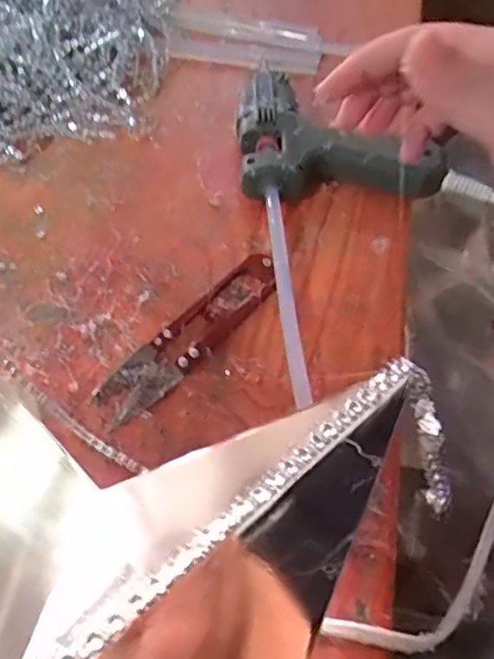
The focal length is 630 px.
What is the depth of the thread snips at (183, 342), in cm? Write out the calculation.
Edges: (99, 406), (268, 257)
Actual span ≈ 10.8 cm
Span in pixels = sqrt((268 - 99)^2 + (406 - 257)^2) = 225 px
Depth = focal length * actual span / span in pixels = 630 * 10.8 / 225 = 30.2 cm
